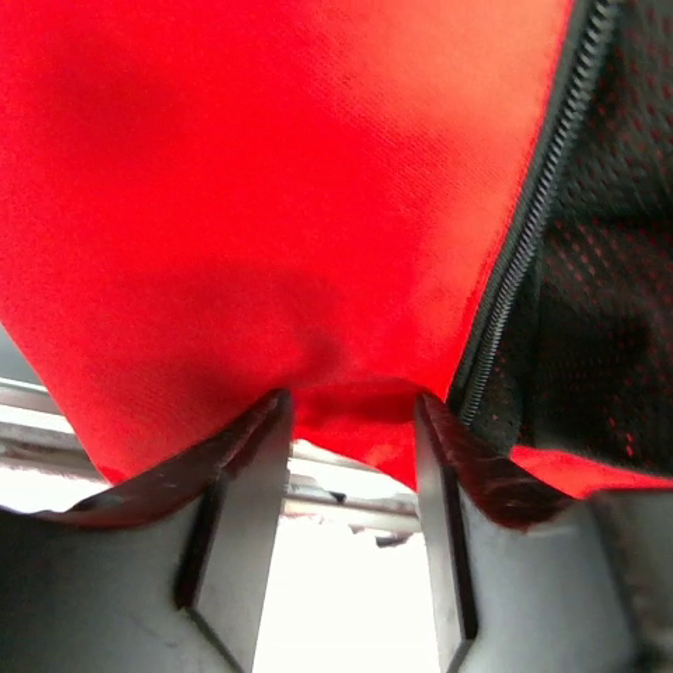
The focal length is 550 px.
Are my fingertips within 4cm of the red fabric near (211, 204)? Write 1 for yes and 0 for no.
0
